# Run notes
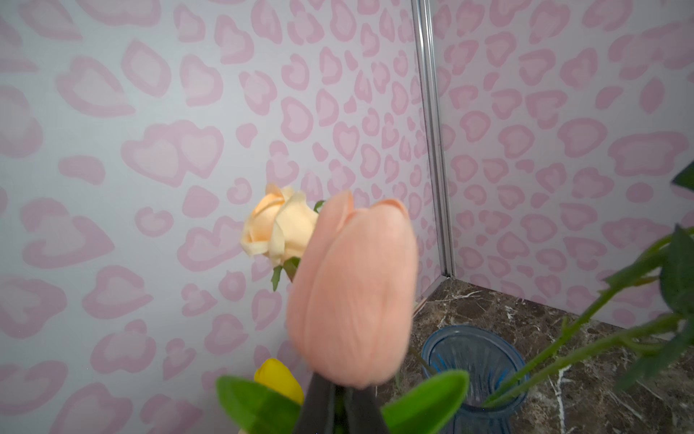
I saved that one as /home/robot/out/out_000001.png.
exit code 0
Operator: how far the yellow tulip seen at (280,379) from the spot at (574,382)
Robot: 526 millimetres
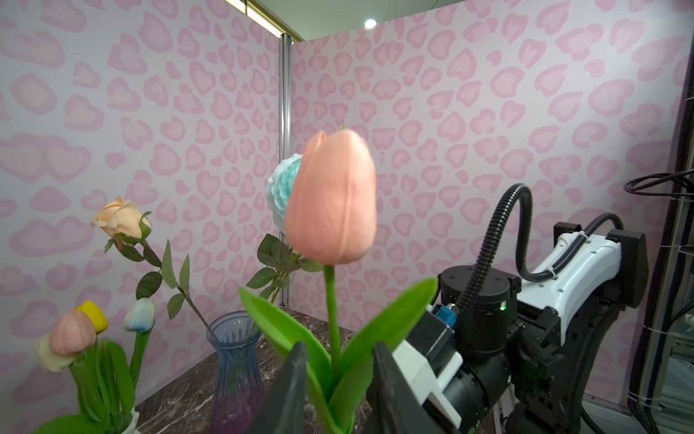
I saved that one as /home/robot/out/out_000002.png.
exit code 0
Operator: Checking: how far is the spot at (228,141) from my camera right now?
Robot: 736 millimetres
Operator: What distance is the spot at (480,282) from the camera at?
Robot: 191 millimetres
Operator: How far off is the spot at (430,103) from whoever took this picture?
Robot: 701 millimetres
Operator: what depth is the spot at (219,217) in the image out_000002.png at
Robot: 731 millimetres
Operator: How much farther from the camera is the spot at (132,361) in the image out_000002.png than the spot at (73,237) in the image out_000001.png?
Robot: 56 millimetres
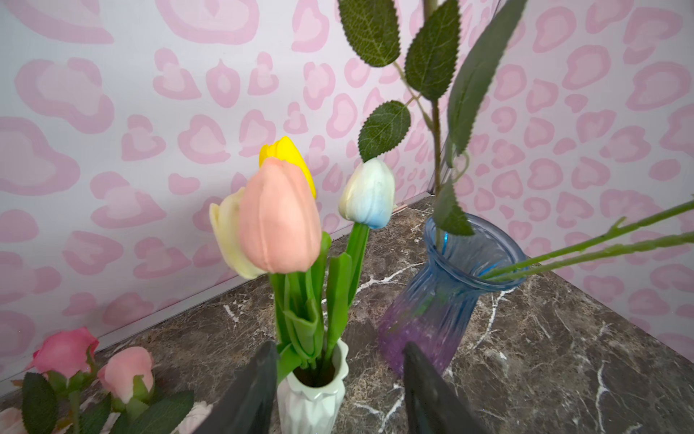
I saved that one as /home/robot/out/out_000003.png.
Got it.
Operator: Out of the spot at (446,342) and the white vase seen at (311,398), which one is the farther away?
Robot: The spot at (446,342)
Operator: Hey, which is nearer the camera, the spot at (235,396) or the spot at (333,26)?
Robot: The spot at (235,396)
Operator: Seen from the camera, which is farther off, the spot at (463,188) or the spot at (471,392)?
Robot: The spot at (463,188)
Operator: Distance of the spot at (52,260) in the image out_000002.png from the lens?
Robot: 439 millimetres
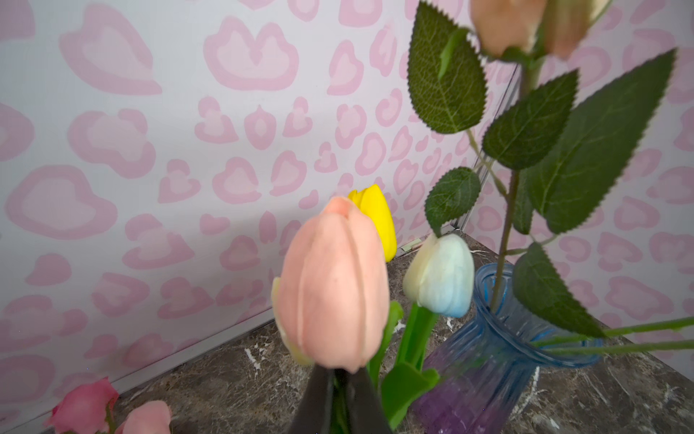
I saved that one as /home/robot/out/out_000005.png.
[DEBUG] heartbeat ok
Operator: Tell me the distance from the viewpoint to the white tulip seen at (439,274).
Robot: 126 millimetres
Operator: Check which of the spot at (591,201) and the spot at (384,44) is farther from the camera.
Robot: The spot at (384,44)
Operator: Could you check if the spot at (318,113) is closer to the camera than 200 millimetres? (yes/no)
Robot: No
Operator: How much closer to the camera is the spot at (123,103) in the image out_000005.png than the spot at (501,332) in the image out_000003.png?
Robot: 205 millimetres
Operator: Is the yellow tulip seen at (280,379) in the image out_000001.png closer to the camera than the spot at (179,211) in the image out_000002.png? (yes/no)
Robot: Yes
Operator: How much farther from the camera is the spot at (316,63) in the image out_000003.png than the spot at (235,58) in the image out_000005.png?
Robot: 102 millimetres
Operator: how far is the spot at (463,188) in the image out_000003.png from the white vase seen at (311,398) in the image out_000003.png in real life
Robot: 719 millimetres
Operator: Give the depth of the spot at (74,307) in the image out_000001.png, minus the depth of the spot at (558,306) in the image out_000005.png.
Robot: 165 millimetres
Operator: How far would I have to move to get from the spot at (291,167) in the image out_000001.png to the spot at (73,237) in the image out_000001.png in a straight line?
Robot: 288 millimetres
